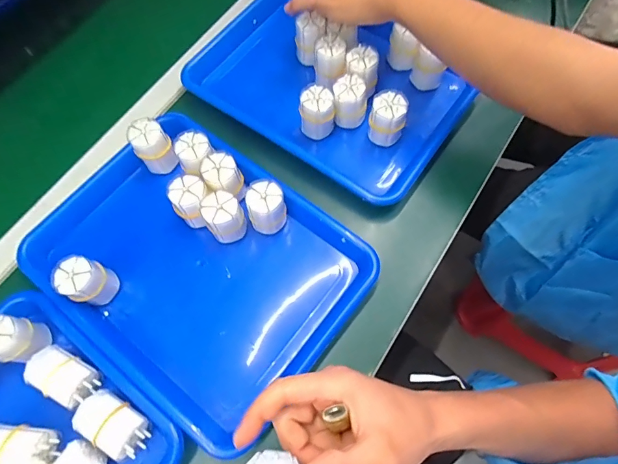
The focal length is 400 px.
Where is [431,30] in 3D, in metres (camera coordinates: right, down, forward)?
(0.123, -0.202, 0.398)

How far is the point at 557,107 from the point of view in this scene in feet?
1.107

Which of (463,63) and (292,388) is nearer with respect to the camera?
(292,388)

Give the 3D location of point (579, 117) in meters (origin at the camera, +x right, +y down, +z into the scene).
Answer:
(0.228, -0.096, 0.332)

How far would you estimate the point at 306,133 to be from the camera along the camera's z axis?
1.626ft

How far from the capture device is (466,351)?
107.7 centimetres

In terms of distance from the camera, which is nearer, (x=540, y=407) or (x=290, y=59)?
(x=540, y=407)

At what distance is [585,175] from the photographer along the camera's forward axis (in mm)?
579

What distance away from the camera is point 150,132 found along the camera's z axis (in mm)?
443

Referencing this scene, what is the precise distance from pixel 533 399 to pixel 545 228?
1.325ft

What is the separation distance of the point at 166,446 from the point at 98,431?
61 mm

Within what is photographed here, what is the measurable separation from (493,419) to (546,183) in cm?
44.3

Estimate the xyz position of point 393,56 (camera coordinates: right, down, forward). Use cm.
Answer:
(11.2, -23.2, 52.6)

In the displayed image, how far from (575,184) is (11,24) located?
92.6cm

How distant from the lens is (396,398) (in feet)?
0.916

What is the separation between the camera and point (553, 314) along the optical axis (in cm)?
73.2

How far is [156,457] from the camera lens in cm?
36.5

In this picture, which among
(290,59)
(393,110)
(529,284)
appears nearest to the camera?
(393,110)

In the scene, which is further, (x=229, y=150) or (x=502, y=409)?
(x=229, y=150)

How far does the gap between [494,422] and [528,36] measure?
309 mm

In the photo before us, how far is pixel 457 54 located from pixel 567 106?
0.116 metres

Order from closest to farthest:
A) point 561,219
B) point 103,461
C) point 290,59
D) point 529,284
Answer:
point 103,461
point 290,59
point 561,219
point 529,284

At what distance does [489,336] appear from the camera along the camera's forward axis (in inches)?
42.90
